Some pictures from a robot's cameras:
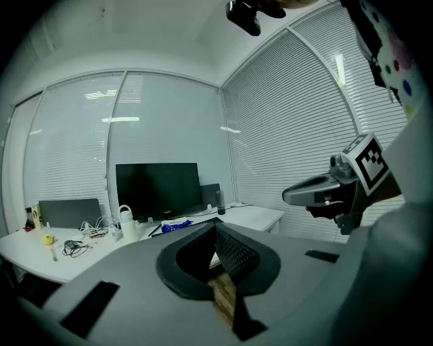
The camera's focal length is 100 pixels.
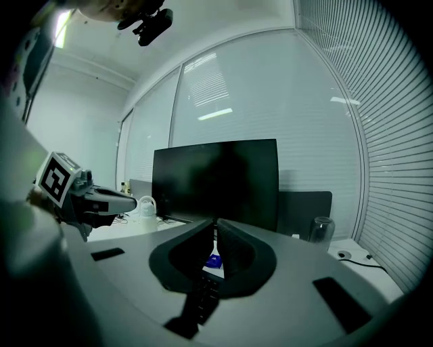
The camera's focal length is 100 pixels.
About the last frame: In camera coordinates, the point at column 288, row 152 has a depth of 434mm.
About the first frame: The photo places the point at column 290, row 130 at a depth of 635mm.
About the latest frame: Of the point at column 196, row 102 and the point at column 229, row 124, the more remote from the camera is the point at column 196, row 102.
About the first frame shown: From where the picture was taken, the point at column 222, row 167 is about 1161mm away.
